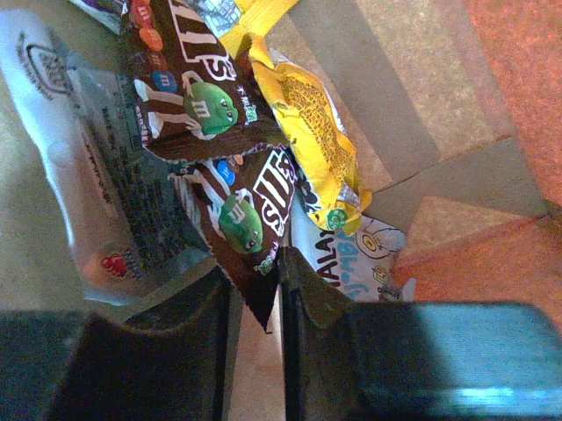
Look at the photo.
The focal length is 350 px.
How far is the silvery packet @ (x=79, y=175) located from the pale blue-printed packet @ (x=360, y=254)? A rough figure will do. 171 millimetres.
how far the brown candy packet @ (x=250, y=210) from the yellow packet @ (x=307, y=132)
A rough figure will do. 57 millimetres.
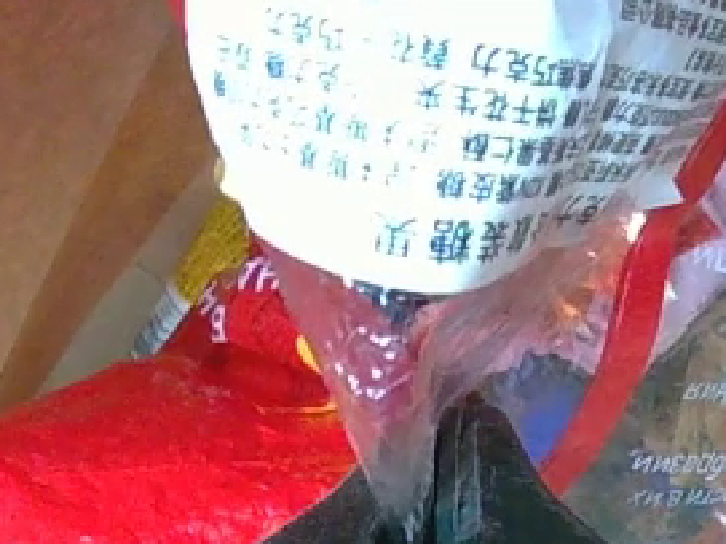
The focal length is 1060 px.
How far is the shiny red packet @ (x=46, y=475) located from the spot at (x=499, y=38)? A rough figure will do. 94 millimetres.
how far the spot at (x=352, y=180) from the spot at (x=387, y=116)
A rough figure will do. 7 millimetres.
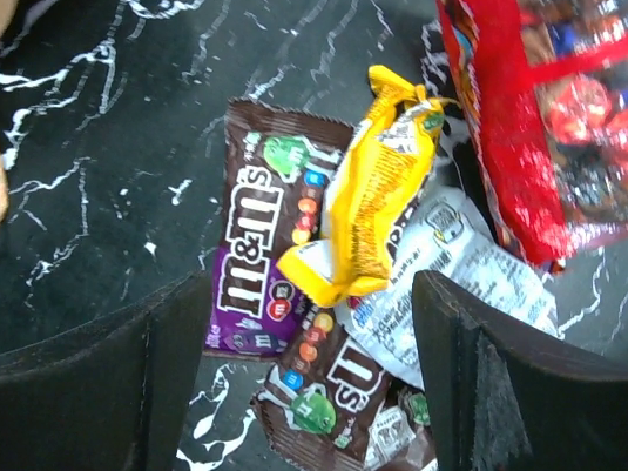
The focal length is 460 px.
How far is the purple packet @ (x=255, y=251) located from the brown packet @ (x=343, y=392)? A rough figure will do. 77 millimetres.
how far the yellow packet @ (x=366, y=199) from the spot at (x=495, y=453)
A rough figure will do. 135 millimetres.
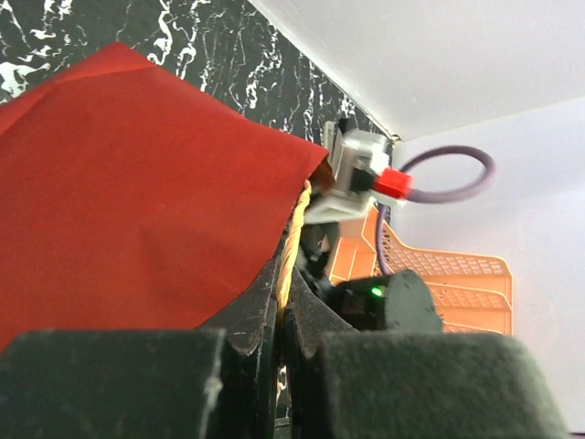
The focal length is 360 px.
How far is the orange tray @ (x=457, y=283) located from the white wall @ (x=439, y=55)? A rough figure will do. 505 millimetres.
how far the black worktop @ (x=218, y=55) from the grey box @ (x=352, y=169)
A rough figure will do. 447 millimetres.
